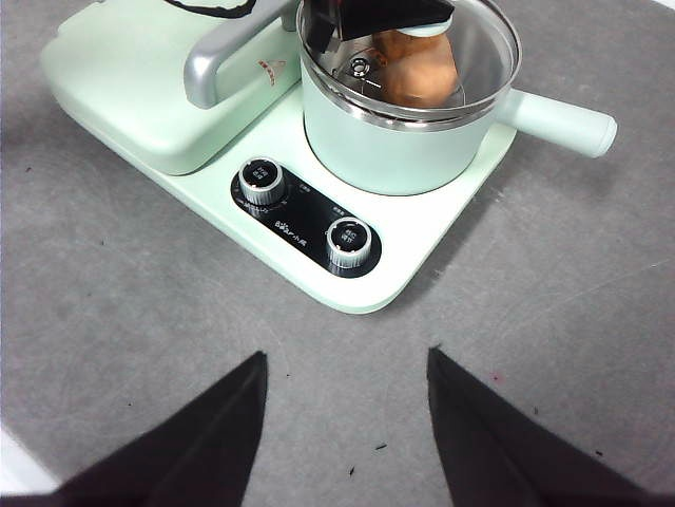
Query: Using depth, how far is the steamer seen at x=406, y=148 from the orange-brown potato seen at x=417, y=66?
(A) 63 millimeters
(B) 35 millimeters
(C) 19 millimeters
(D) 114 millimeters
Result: (A) 63 millimeters
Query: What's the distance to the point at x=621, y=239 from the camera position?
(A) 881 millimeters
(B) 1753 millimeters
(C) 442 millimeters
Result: (C) 442 millimeters
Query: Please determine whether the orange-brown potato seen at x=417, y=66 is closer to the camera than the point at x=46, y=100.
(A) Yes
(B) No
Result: (A) Yes
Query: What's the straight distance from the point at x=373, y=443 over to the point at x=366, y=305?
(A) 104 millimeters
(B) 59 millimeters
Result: (A) 104 millimeters
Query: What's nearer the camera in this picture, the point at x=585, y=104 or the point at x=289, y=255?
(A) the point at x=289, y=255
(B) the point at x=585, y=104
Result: (A) the point at x=289, y=255
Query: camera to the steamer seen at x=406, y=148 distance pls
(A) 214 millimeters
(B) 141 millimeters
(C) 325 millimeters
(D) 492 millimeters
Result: (C) 325 millimeters
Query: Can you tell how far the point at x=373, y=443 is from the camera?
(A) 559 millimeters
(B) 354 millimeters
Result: (B) 354 millimeters
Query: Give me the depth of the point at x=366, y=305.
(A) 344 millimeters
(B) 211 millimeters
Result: (A) 344 millimeters
